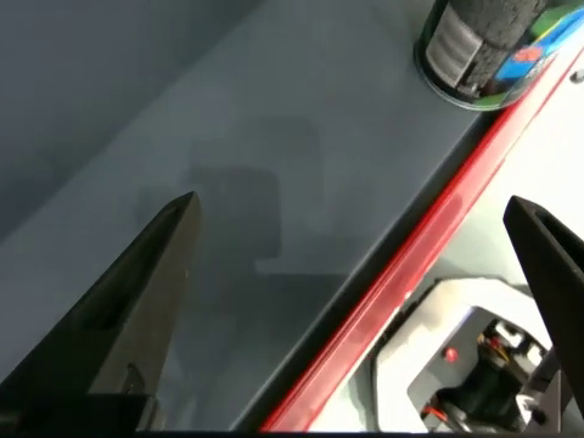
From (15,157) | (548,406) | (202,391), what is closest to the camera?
(202,391)

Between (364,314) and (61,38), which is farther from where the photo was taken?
(61,38)

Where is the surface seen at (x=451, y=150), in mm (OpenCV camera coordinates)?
(85, -36, 205)

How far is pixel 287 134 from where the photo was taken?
211 mm

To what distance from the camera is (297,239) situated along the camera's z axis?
0.638 feet

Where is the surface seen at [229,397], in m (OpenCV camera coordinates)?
(-0.027, 0.077, 0.174)

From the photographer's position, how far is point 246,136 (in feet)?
0.695

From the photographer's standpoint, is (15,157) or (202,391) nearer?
(202,391)

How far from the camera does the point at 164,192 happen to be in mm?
204

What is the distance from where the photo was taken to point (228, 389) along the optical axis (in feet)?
0.575

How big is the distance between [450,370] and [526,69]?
2.661 feet

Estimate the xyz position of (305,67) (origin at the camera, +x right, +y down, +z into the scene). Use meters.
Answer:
(0.008, -0.084, 0.223)

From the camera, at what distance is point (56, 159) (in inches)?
8.34

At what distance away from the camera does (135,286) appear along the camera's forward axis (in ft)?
0.316

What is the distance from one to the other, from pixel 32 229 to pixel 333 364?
0.516ft

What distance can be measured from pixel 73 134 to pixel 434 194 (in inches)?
7.45

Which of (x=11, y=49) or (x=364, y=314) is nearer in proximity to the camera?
(x=364, y=314)

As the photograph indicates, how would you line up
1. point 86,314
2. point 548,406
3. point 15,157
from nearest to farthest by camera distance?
point 86,314, point 15,157, point 548,406

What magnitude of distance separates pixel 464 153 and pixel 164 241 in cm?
16.5

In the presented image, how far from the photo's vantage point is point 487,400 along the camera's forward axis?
845mm

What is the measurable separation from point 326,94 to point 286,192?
61mm

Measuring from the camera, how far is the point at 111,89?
0.223 m

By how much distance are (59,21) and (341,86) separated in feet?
0.536
